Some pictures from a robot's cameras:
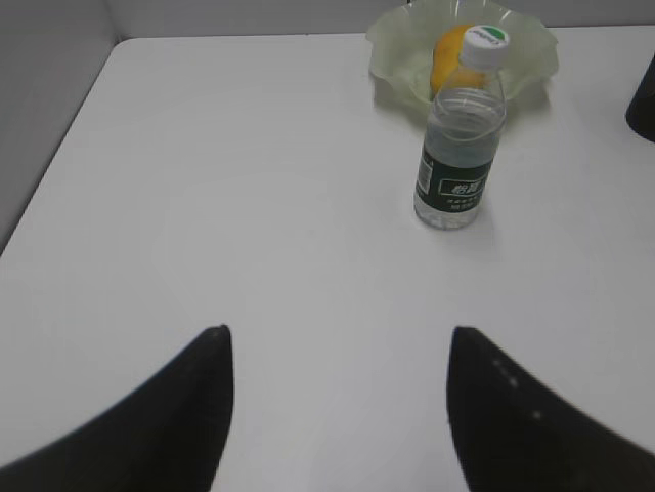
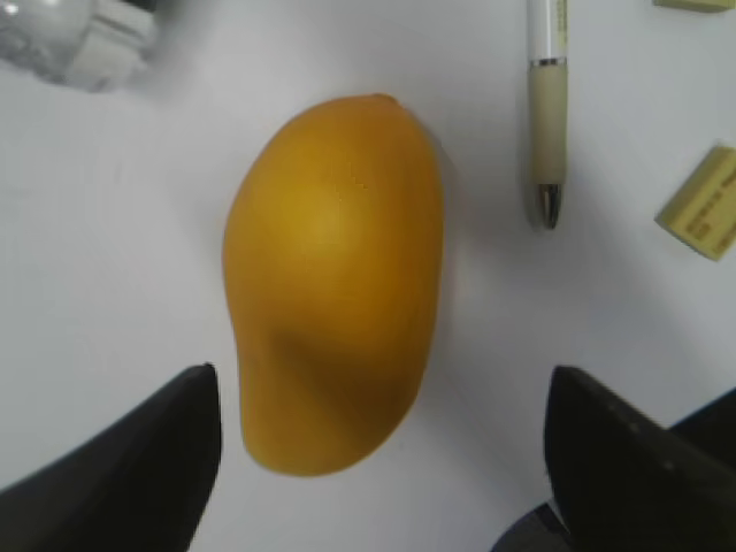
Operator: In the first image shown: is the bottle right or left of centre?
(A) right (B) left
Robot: (A)
